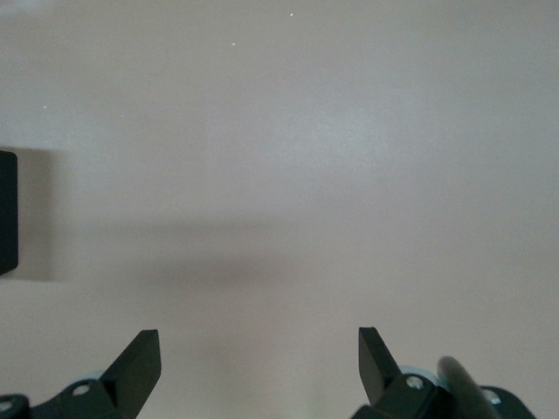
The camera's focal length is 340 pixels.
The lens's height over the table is 627 mm.
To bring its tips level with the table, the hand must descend 472 mm.
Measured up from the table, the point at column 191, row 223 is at 0 mm.
